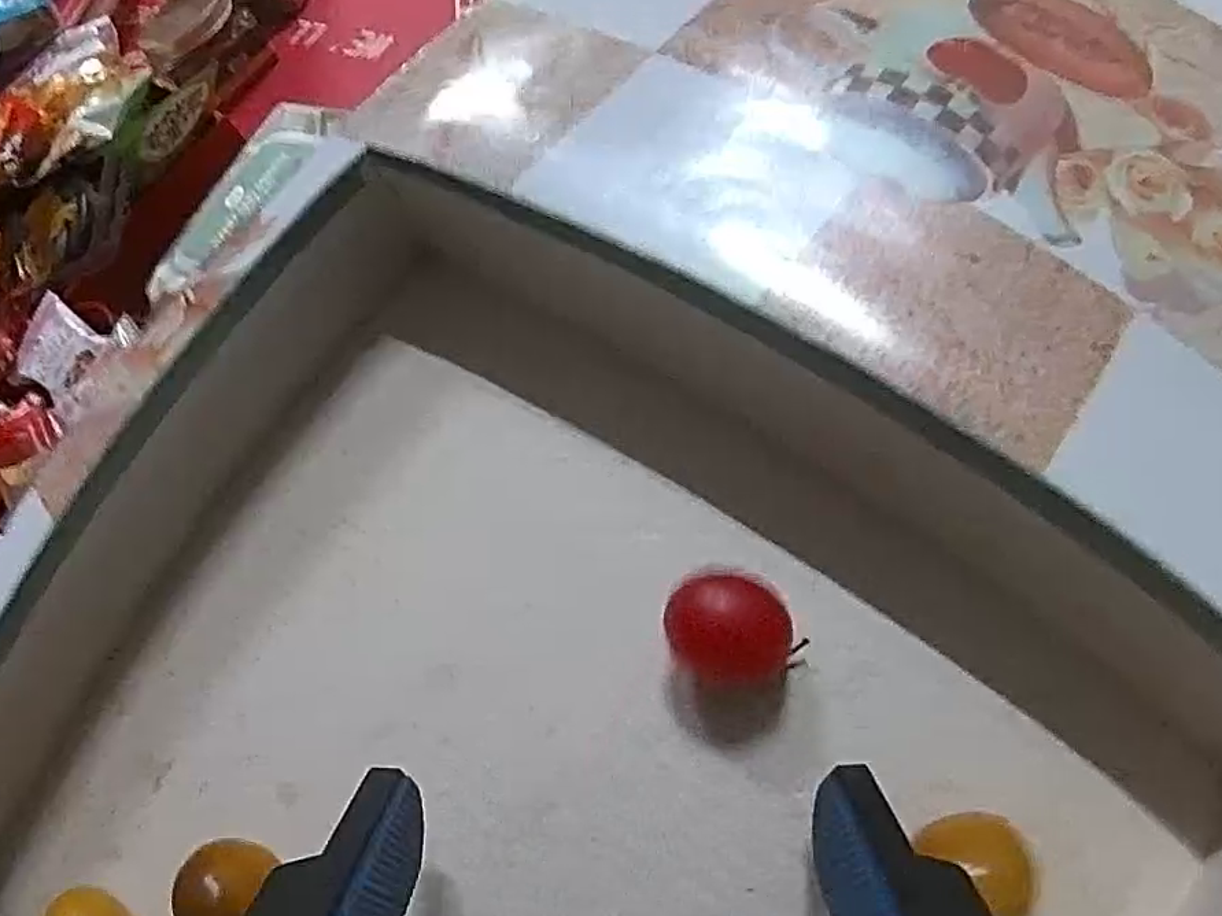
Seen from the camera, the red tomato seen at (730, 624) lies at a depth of 12.8 cm.
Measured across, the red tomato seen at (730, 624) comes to 2.0 cm.
